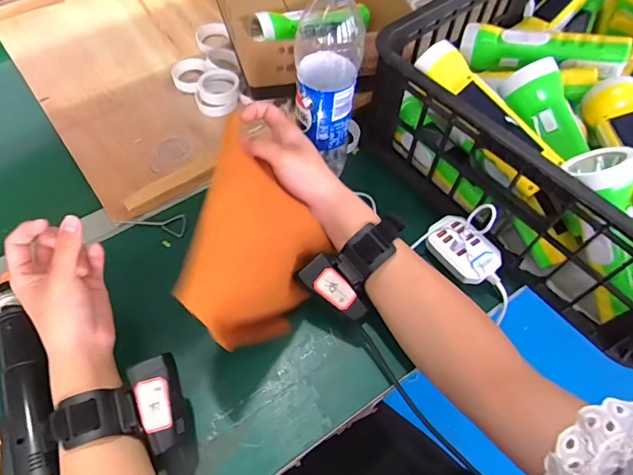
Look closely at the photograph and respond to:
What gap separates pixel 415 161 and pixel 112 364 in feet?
1.26

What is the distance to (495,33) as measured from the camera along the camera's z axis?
21.11 inches

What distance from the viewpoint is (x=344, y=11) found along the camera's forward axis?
0.37m

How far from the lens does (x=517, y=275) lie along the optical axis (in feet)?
1.56

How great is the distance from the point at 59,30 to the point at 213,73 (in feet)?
0.97

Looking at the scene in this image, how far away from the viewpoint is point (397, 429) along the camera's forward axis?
0.48 m

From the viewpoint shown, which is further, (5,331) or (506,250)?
(506,250)

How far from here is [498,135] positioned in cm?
40.0

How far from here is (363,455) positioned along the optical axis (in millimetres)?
479

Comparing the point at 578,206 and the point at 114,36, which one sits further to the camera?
the point at 114,36

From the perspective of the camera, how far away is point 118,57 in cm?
64.0

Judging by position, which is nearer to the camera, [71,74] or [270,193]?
[270,193]

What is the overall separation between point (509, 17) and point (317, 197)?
0.42 metres

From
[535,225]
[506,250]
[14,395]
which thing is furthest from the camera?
[506,250]

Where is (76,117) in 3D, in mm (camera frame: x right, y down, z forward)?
(-311, -155, 560)

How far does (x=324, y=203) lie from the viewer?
39.8 cm

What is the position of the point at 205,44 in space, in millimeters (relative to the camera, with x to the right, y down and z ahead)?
(-164, -282, 652)

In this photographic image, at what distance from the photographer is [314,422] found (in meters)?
0.39

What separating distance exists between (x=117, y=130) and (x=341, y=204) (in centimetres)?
32.9

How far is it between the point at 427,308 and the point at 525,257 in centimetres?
15.3

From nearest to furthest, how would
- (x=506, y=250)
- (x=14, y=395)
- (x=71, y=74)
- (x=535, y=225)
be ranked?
(x=14, y=395) < (x=535, y=225) < (x=506, y=250) < (x=71, y=74)

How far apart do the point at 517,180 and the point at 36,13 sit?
0.74 metres

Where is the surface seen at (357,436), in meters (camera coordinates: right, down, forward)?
(0.045, 0.222, 0.486)
